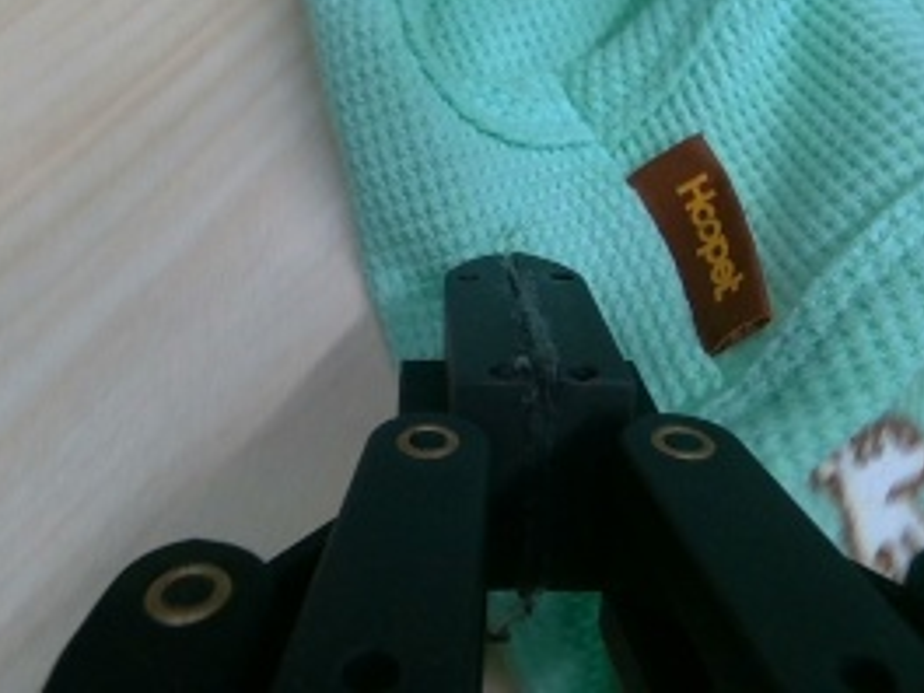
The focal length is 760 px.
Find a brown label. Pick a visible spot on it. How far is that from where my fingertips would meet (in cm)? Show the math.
Where the fingertips would meet: at (505, 323), depth: about 11.4 cm
Brown label: at (684, 190), depth: about 10.5 cm
Ahead = object depth - fingertip depth = 10.5 - 11.4 = -0.9 cm
Right of the fingertips: about 2.4 cm
Down from the fingertips: about -1.9 cm
Straight-line distance = sqrt(ahead^2 + right^2 + down^2) = sqrt((-0.9)^2 + 2.4^2 + (-1.9)^2) = 3.2 cm
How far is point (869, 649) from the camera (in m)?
0.048
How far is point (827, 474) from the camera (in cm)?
9.5
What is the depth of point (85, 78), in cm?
12.7
